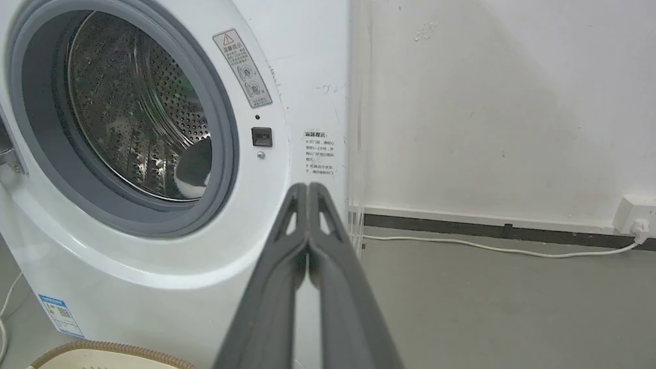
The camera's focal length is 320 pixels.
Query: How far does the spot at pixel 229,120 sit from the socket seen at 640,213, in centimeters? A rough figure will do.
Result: 100 centimeters
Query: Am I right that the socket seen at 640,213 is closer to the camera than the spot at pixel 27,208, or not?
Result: no
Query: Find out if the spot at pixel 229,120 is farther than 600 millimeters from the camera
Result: no
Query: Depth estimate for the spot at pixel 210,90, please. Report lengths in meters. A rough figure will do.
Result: 0.33 meters
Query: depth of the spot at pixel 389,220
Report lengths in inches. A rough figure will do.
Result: 38 inches
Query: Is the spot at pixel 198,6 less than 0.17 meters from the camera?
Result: no
